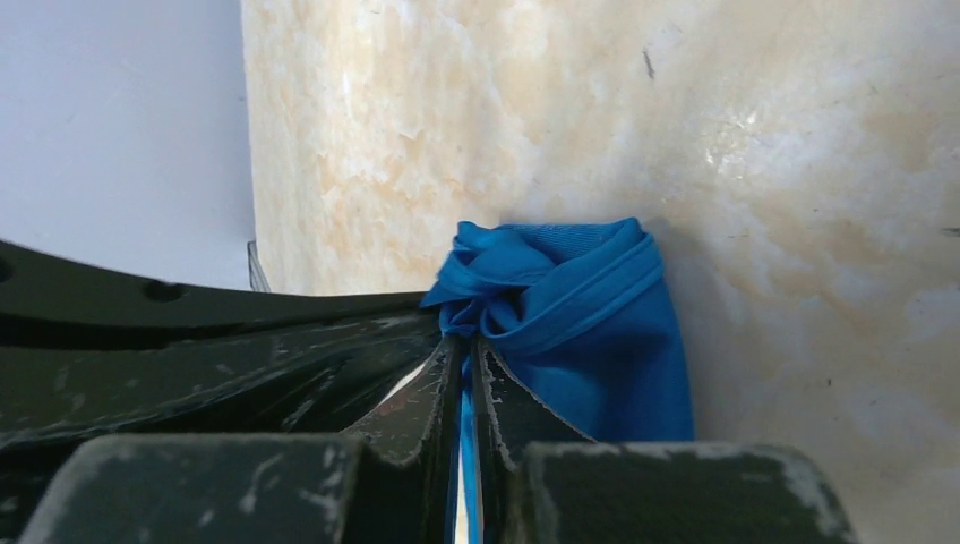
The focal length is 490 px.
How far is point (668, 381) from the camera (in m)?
0.114
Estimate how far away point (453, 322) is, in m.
0.142
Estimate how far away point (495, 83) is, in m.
0.164
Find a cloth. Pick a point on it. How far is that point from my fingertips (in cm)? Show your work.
Where the fingertips would meet: pixel (467, 343), depth ≈ 14.9 cm
Cloth: pixel (555, 288), depth ≈ 12.0 cm
Ahead = object depth - fingertip depth = 12.0 - 14.9 = -2.9 cm
Right of the fingertips ≈ 2.2 cm
Down from the fingertips ≈ -1.7 cm
Straight-line distance = sqrt(ahead^2 + right^2 + down^2) = sqrt((-2.9)^2 + 2.2^2 + (-1.7)^2) = 4.0 cm
